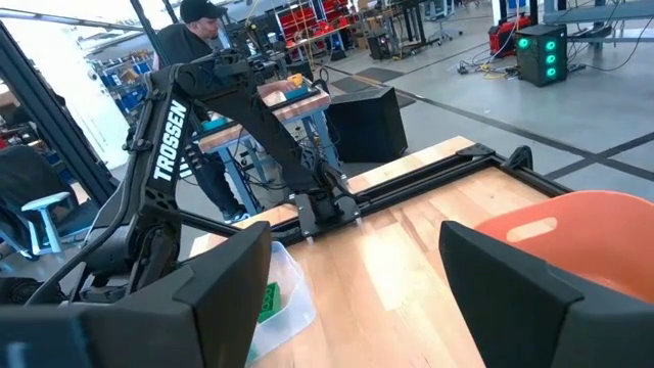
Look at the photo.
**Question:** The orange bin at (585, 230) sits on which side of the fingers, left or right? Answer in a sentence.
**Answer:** For alignment with the orange bin at (585, 230), the direction of travel is right.

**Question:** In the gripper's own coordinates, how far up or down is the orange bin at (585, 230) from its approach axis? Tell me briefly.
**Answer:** Move 12.5 cm down.

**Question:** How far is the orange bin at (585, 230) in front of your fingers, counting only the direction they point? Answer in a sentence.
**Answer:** Projected onto the approach axis, the distance from the fingertips to the orange bin at (585, 230) comes to 23.0 cm.

